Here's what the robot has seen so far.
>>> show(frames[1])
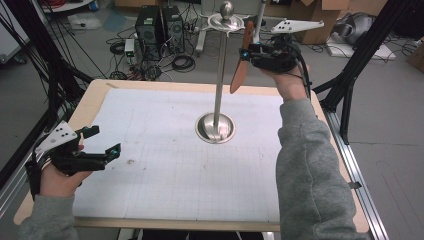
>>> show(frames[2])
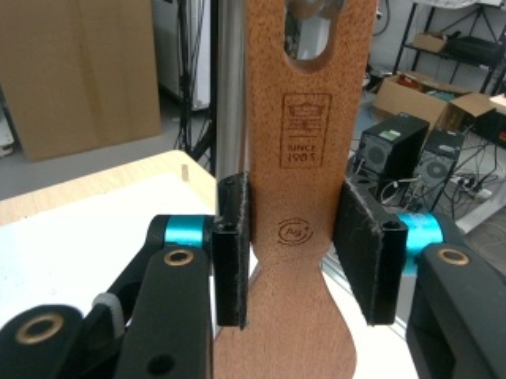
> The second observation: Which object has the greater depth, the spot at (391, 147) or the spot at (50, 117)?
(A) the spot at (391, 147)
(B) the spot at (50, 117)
B
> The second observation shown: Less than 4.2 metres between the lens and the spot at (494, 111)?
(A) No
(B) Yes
B
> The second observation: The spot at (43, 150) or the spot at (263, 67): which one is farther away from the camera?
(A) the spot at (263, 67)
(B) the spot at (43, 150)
B
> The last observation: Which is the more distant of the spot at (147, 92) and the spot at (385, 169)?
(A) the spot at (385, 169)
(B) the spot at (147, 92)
B
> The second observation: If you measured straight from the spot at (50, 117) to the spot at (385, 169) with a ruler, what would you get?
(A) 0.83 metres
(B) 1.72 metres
B
